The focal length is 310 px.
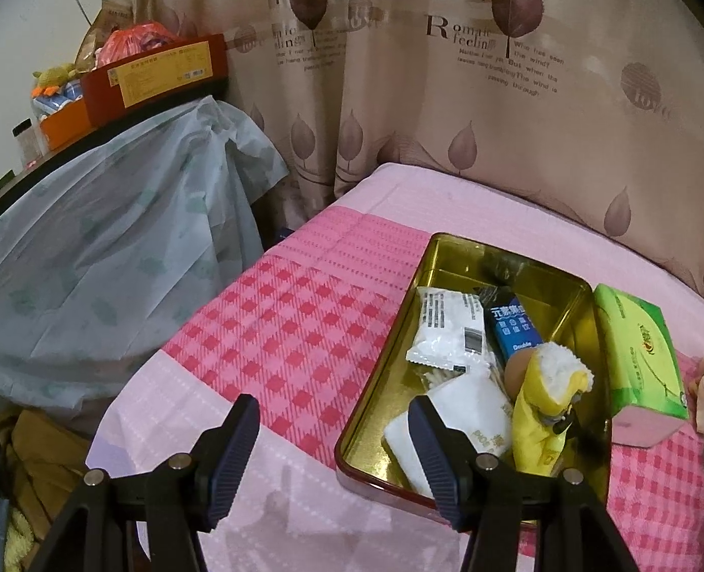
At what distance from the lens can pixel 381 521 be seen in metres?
0.15

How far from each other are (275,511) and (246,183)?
2.631ft

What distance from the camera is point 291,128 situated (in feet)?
1.78

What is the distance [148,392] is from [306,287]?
0.18m

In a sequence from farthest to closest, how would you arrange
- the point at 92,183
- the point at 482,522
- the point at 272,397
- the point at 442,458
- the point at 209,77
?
the point at 209,77 → the point at 92,183 → the point at 272,397 → the point at 442,458 → the point at 482,522

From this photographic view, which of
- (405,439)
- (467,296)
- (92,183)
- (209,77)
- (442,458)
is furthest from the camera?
(209,77)

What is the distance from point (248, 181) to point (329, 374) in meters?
0.71

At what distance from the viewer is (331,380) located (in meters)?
0.23

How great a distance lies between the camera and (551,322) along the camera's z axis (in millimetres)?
276

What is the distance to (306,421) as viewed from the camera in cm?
20.8

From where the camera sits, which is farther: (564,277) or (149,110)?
(149,110)

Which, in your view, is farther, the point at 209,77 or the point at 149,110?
the point at 209,77

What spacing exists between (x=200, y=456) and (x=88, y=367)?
67.7 cm

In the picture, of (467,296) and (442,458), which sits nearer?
(442,458)

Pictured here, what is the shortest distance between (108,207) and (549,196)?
2.732 feet

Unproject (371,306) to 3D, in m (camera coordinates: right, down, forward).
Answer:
(0.019, 0.019, 0.294)

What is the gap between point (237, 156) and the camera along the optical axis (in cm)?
70.4

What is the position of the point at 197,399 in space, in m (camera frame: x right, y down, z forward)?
(-0.125, 0.090, 0.217)

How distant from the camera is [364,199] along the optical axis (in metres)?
0.46

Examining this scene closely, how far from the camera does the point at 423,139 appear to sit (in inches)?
20.77

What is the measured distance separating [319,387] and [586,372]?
19.0cm

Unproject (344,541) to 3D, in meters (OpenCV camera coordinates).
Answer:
(-0.002, 0.155, 0.142)

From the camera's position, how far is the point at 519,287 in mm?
298
